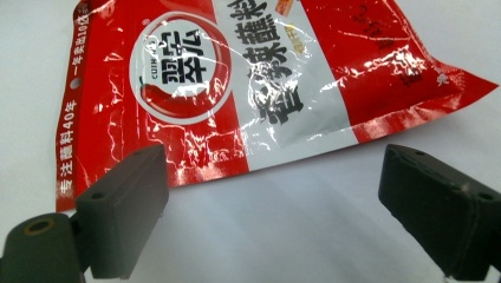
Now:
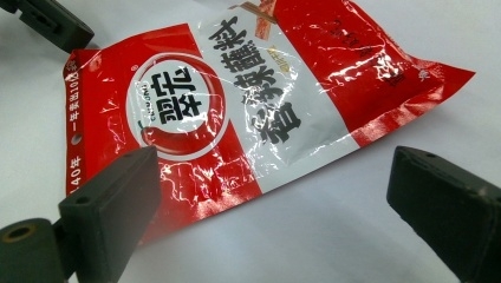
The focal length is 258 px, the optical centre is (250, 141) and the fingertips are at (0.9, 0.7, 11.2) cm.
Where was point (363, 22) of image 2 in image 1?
[390, 12]
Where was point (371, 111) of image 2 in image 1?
[378, 108]
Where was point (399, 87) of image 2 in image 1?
[413, 88]
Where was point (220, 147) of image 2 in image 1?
[216, 118]
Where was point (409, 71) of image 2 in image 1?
[428, 72]
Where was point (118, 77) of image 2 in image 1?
[128, 28]
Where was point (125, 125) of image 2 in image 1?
[126, 79]
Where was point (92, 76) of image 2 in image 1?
[102, 22]
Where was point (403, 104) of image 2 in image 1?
[413, 106]
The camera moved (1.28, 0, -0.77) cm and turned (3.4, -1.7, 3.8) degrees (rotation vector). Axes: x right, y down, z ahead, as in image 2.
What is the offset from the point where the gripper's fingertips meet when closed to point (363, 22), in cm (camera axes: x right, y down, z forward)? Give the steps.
In image 1: (390, 12)
Lens distortion: small
Corrected for the turn = (390, 12) rotated by (-3.4, 1.7, -3.8) degrees = (388, 20)
Shift in x = 388 - 363 = 25 px
Pixels from centre = 388 - 250 = 138 px
Depth = (focal length * move right - pixels from centre * move ahead) / shift = (258 * 1.28 - 138 * (-0.77)) / 25 = (330.24 - (-106.26)) / 25 = 436.5 / 25 = 17.5 cm
Right of the camera = (x - centre x) * depth / focal length = (363 - 250) * 17.5 / 258 = 7.7 cm
Down from the camera = (y - centre y) * depth / focal length = (22 - 141) * 17.5 / 258 = -8.1 cm
Offset = (right, down, depth) - fingertips = (7.7, -8.1, 17.5) - (0.9, 0.7, 11.2) = (6.8, -8.8, 6.3) cm
Is that point where the fingertips would close? no
